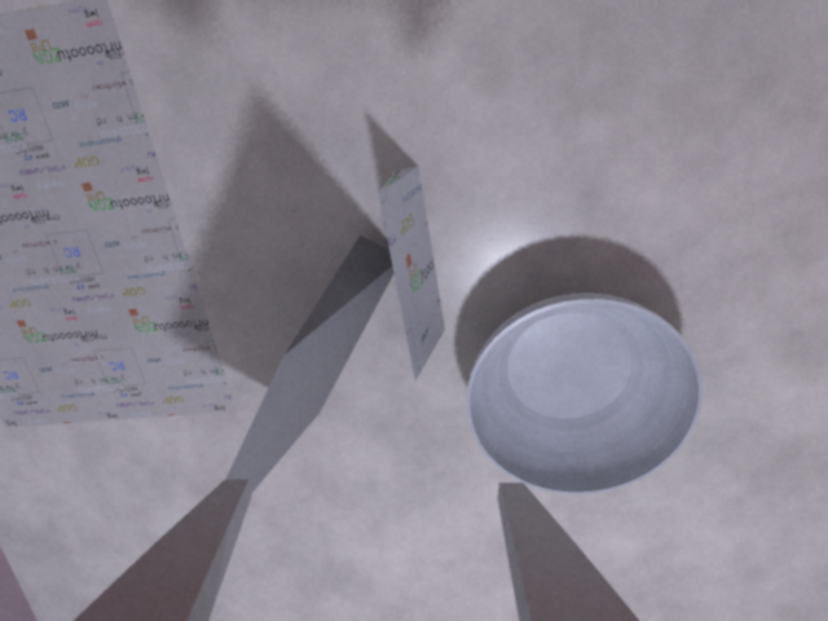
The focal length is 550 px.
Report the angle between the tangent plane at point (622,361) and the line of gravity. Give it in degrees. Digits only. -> 90
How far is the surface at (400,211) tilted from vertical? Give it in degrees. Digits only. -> 13
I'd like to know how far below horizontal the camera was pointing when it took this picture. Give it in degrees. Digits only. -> 66
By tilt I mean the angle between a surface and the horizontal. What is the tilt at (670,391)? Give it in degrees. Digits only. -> 60
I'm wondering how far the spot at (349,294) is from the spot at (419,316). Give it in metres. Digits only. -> 0.069
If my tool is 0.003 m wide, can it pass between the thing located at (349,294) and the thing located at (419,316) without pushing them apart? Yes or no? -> Yes.
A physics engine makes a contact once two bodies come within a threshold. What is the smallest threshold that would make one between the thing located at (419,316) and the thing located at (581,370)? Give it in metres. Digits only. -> 0.029
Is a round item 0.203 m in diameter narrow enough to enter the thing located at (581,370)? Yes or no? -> No.
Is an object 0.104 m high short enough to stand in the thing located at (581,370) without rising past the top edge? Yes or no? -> No.
